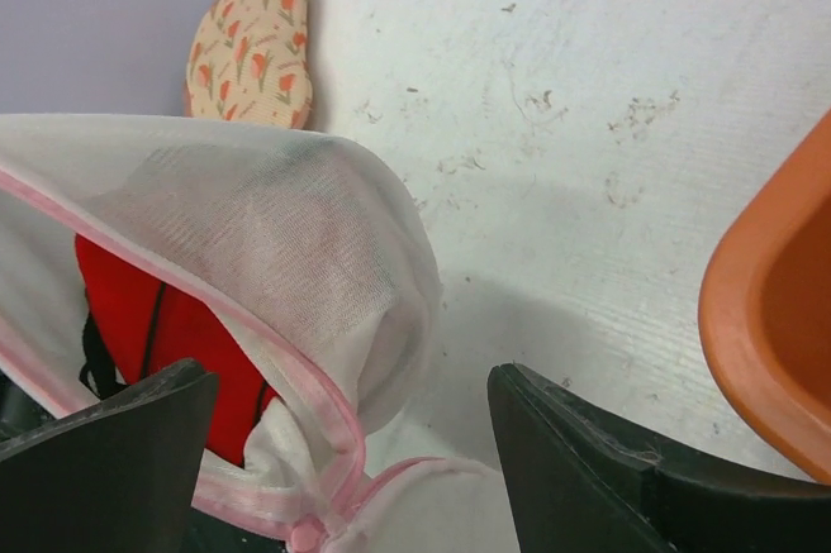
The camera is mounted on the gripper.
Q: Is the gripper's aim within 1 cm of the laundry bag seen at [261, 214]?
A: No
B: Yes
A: A
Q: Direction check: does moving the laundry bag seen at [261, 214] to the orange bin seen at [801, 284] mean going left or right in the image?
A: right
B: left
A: A
